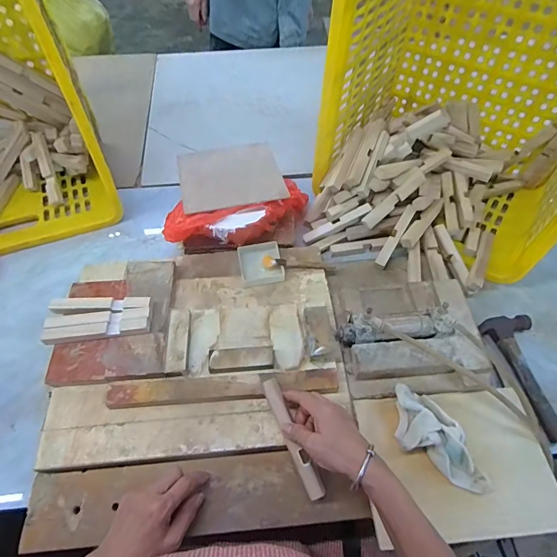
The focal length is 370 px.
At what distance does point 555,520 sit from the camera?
1.466 feet

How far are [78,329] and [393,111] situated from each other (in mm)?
784

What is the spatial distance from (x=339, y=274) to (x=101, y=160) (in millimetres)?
465

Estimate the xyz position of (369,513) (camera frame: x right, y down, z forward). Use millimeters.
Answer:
(112, 290, 456)

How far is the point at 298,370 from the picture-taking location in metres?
0.52

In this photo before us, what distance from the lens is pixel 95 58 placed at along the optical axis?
1.14m

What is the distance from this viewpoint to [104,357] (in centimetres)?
52.9

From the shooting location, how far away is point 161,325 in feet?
1.84

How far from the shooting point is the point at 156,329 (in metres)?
0.55

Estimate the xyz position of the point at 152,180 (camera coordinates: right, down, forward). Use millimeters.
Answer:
(-285, -223, 842)

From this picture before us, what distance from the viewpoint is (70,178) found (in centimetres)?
80.8

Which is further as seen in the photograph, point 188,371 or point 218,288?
point 218,288

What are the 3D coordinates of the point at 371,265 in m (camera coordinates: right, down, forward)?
(0.167, -0.023, 0.673)

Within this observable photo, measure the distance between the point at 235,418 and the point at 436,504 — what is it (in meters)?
0.28

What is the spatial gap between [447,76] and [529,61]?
0.14 meters

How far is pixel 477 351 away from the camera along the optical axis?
52.8 cm

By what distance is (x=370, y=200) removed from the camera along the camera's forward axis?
0.71 meters

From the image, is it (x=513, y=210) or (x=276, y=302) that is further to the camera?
(x=513, y=210)

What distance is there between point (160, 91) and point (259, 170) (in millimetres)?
554

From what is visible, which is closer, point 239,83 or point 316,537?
point 316,537

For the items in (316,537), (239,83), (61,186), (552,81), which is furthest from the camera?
(239,83)

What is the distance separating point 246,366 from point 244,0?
1186 mm

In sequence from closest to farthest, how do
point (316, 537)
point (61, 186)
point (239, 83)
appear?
point (316, 537), point (61, 186), point (239, 83)
